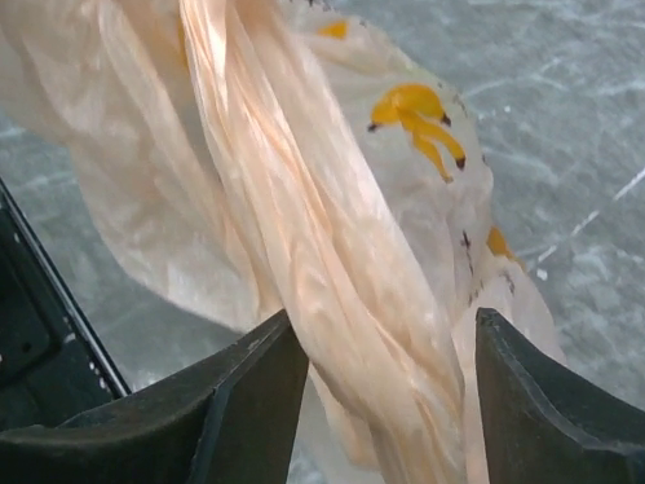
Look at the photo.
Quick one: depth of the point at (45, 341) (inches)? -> 15.3
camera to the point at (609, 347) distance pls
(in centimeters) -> 33.1
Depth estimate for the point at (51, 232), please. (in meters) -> 0.425
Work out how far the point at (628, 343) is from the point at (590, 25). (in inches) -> 9.8
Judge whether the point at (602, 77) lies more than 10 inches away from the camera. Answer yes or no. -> Yes
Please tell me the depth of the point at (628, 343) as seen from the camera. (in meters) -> 0.330
